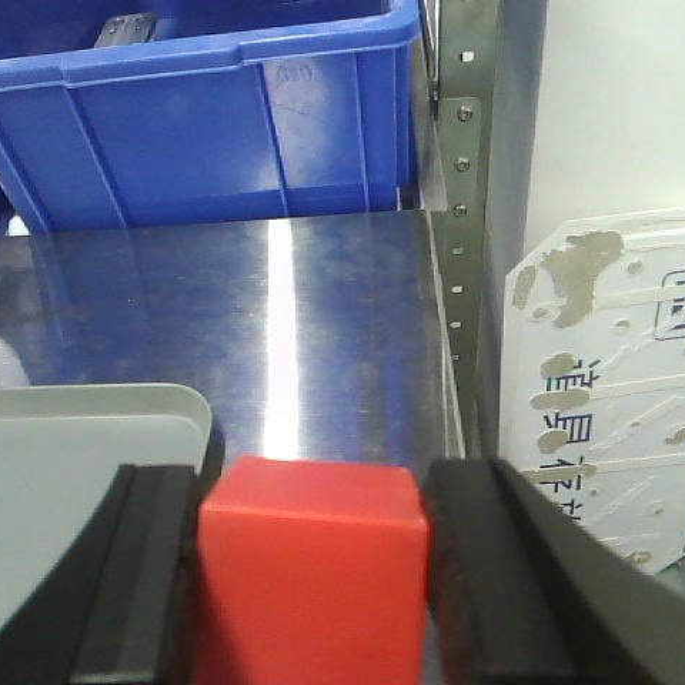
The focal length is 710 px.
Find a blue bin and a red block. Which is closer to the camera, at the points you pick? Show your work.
Blue bin: pixel (261, 107), depth ≈ 48.9 cm
Red block: pixel (313, 548), depth ≈ 10.1 cm
Compare the depths: 10.1 < 48.9
Closer to the camera: red block
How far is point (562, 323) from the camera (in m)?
0.848
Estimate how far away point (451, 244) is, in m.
0.732
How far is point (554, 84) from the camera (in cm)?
67.1
